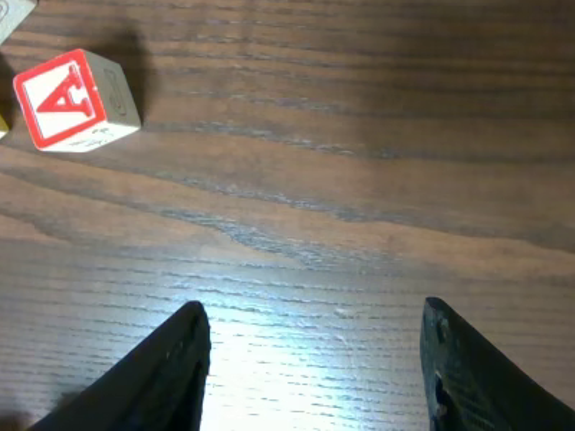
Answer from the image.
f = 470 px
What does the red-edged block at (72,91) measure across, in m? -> Approximately 0.04 meters.
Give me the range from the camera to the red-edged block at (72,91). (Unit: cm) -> It's roughly 17 centimeters from the lens.
